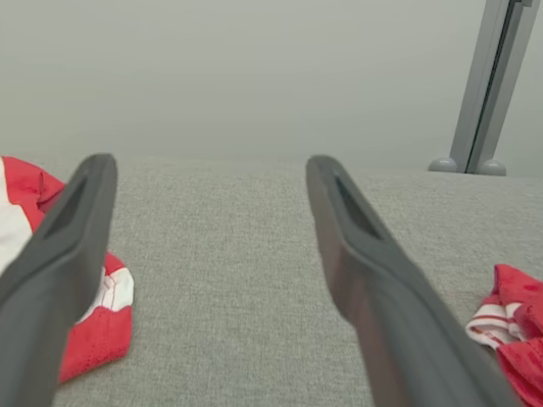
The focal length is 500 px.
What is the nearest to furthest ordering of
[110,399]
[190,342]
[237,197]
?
[110,399] < [190,342] < [237,197]

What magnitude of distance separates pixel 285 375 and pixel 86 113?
2.028 ft

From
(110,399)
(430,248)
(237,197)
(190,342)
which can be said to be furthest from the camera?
(237,197)

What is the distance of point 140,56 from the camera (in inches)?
27.61

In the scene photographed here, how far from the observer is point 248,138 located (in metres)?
0.766

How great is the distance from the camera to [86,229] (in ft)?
0.265

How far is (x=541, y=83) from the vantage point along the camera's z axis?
27.80 inches

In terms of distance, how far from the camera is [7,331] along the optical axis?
0.066 m

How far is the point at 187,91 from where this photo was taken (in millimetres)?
729

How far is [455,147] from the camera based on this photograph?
2.509 feet

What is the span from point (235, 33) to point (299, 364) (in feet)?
1.721

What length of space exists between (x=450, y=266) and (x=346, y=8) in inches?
17.18

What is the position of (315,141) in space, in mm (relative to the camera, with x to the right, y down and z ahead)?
(66, -95, 764)

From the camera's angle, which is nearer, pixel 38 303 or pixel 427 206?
pixel 38 303

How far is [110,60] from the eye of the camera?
70.6 cm

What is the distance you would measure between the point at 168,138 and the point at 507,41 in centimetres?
50.9

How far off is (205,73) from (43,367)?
2.240ft

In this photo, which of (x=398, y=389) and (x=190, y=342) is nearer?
(x=398, y=389)

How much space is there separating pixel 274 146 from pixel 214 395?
0.552 metres

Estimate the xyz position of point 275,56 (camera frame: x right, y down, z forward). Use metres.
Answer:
(0.005, -0.209, 0.695)

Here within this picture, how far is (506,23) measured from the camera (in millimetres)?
681

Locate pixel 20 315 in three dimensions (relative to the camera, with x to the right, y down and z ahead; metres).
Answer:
(-0.035, 0.016, 0.068)

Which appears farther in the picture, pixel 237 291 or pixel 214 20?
pixel 214 20
